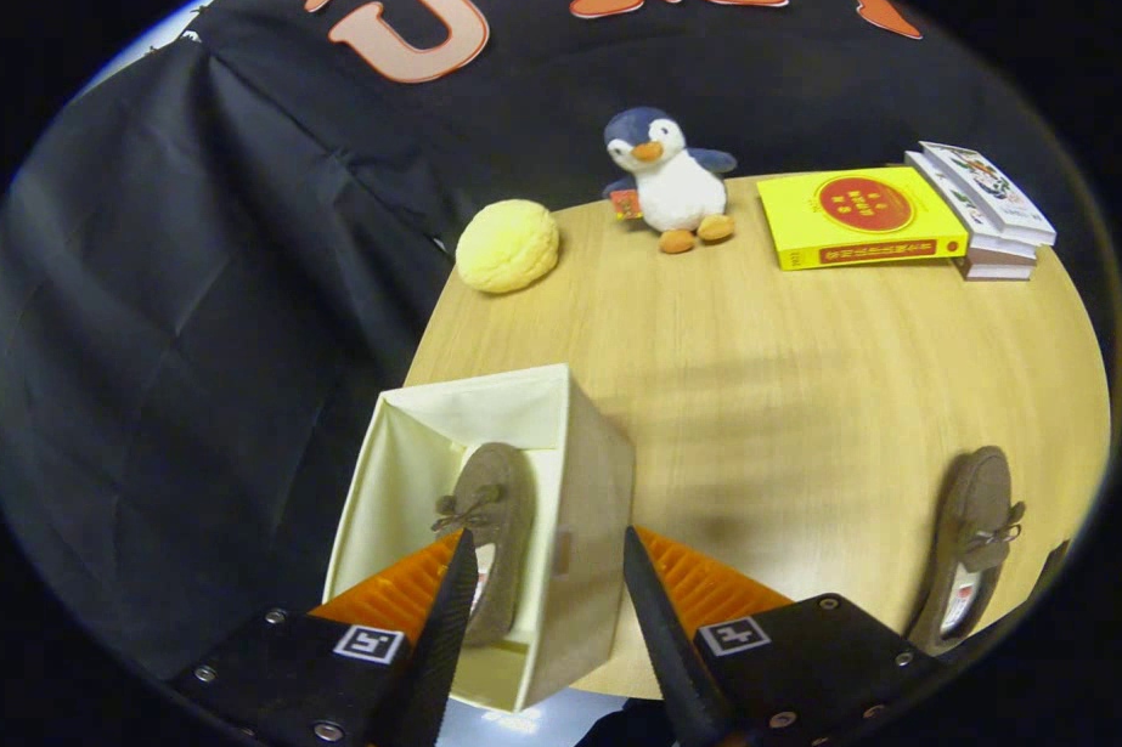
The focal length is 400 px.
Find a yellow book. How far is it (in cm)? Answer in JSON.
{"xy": [851, 216], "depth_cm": 33.9}
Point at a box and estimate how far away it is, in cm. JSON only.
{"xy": [526, 408], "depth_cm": 31.8}
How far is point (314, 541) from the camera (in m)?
0.747
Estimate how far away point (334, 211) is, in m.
0.803
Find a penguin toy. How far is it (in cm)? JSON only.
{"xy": [672, 180], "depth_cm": 43.7}
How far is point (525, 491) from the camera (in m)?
0.377
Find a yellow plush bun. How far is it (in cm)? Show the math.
Pixel: (506, 253)
Opposite edges: (457, 245), (558, 245)
Span in pixels = 558 - 457 = 101 px
Actual span ~ 14.8 cm
Depth = focal length * actual span / span in pixels = 400 * 14.8 / 101 = 58.6 cm
